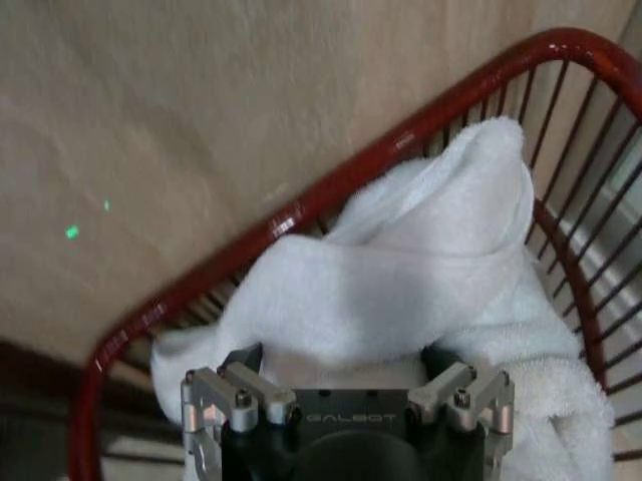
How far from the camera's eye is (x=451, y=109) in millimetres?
223
